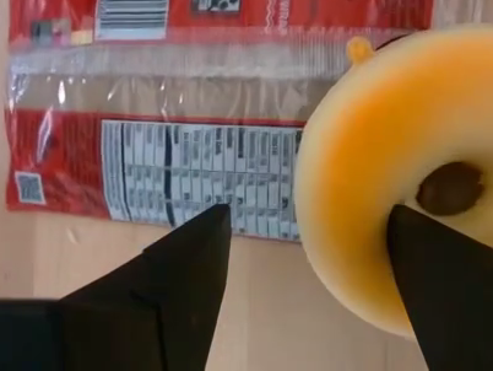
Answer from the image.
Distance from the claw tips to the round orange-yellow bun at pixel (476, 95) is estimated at 54 mm.
